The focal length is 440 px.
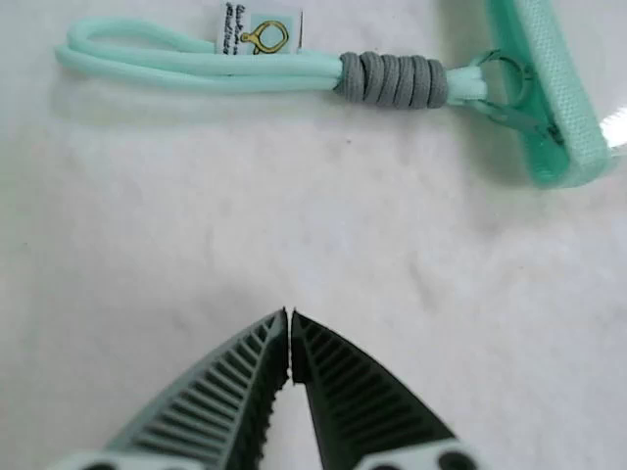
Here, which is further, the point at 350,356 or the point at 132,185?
the point at 132,185

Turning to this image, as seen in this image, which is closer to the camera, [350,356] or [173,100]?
[350,356]

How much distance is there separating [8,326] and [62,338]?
0.021 m

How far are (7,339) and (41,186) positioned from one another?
0.206ft

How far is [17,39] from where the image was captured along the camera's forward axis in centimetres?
19.5

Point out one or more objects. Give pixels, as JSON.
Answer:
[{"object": "grey binding", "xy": [392, 79]}]

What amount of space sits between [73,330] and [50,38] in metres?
0.130

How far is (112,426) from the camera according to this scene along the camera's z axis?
6.69 inches

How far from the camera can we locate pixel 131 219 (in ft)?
0.612

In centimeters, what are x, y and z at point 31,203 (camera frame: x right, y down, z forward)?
(-11.8, -1.2, 18.5)

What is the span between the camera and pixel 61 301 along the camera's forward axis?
0.586ft

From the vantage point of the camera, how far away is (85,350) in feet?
0.575

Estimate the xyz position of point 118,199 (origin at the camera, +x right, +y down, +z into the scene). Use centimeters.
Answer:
(-8.4, -1.4, 18.8)

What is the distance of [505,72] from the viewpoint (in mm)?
203

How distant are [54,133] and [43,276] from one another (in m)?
0.062

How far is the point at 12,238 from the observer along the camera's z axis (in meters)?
0.182

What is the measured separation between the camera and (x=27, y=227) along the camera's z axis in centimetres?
18.3
